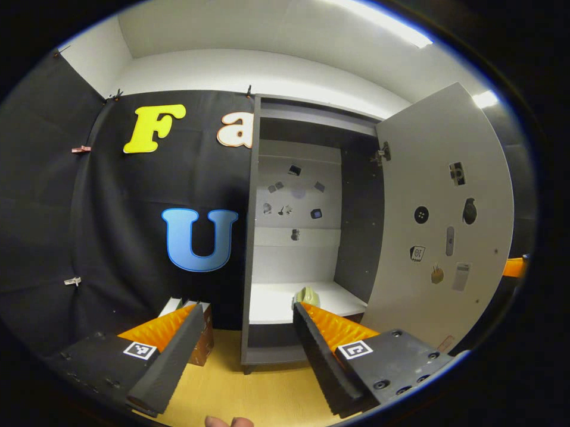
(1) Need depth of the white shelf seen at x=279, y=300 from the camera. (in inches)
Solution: 21.1 inches
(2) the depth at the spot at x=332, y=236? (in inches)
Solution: 29.5 inches
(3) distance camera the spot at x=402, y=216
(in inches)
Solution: 15.9 inches
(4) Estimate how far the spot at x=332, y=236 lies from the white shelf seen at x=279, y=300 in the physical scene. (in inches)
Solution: 13.9 inches
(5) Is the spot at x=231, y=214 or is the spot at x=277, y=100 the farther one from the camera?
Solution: The spot at x=231, y=214
